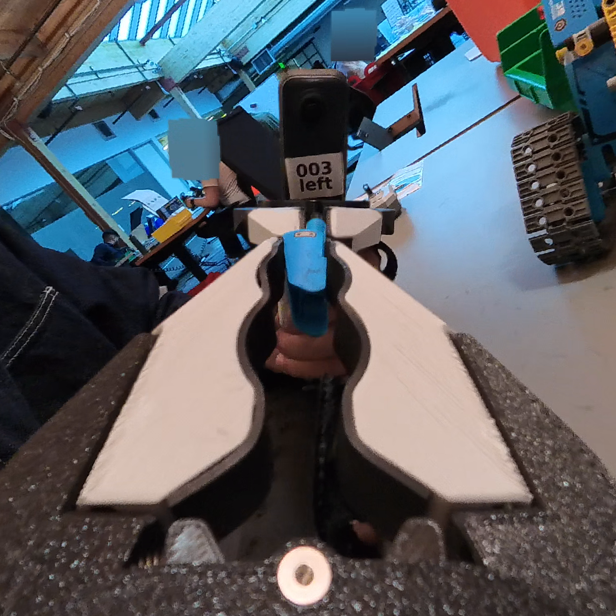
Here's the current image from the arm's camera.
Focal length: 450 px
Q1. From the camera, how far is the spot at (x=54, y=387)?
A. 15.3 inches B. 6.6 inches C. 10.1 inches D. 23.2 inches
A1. A.

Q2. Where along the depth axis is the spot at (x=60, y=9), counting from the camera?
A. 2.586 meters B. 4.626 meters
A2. B.

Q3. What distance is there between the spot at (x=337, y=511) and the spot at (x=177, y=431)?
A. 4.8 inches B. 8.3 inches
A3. B.

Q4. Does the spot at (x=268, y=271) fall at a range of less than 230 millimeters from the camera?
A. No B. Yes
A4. B.

